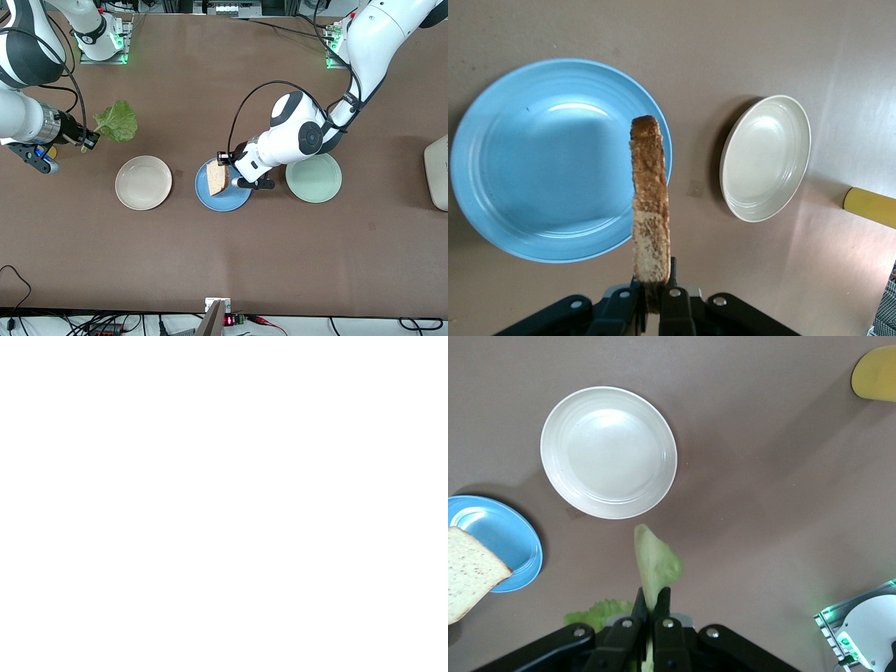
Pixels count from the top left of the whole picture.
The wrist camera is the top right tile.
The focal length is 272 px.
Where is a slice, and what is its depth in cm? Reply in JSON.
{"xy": [650, 218], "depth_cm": 12.4}
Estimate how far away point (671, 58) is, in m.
0.309
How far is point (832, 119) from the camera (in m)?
0.529
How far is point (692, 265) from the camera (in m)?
0.421
